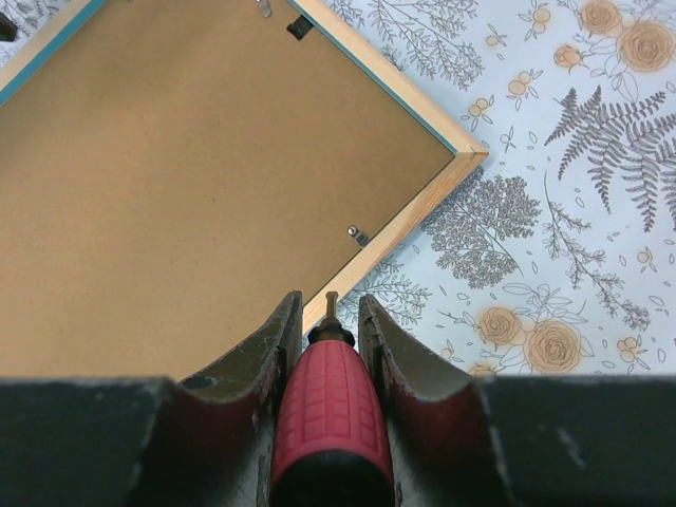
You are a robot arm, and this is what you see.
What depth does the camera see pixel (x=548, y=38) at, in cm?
31.8 cm
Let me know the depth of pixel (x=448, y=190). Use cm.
29.5 cm
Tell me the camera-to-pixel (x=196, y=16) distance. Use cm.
33.9 cm
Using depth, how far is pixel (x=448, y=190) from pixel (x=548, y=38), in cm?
15.0 cm
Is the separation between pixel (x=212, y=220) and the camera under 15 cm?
no
